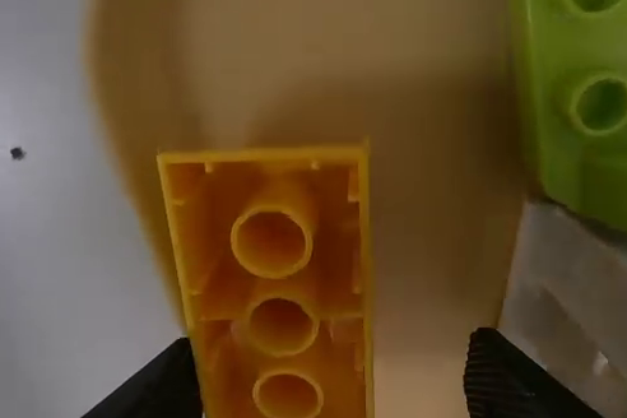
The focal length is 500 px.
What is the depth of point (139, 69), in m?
0.100
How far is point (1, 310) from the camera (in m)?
0.123
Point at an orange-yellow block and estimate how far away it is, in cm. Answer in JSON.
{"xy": [269, 226], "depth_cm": 9.0}
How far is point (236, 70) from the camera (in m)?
0.099
